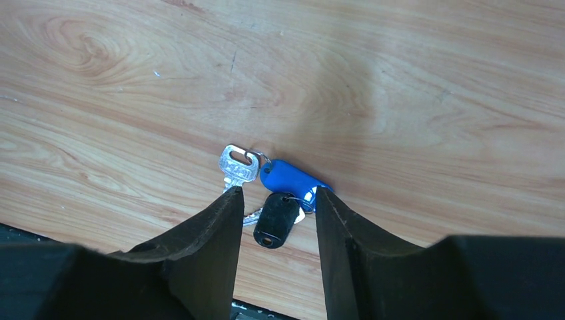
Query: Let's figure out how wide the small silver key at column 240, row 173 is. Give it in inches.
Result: 1.0 inches.
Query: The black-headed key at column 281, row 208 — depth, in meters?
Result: 0.173 meters.
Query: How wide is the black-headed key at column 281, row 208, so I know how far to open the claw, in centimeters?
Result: 2.0 centimeters.
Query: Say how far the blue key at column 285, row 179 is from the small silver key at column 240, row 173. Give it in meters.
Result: 0.029 meters.
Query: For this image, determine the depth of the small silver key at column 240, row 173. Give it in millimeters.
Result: 177 millimeters.
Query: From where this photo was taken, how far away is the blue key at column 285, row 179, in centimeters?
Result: 17.1 centimeters.
